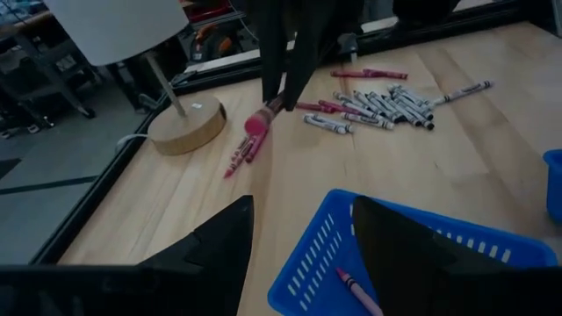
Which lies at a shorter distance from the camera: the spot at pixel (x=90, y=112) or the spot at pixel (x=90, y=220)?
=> The spot at pixel (x=90, y=220)
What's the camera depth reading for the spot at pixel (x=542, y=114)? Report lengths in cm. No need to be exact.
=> Around 33 cm
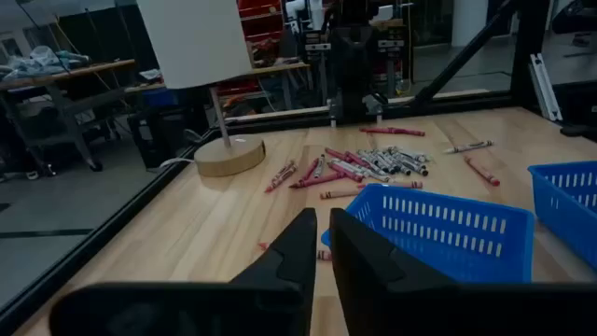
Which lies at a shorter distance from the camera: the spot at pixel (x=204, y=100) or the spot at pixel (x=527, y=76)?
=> The spot at pixel (x=527, y=76)
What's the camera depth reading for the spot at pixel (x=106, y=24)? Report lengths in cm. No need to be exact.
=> Around 356 cm
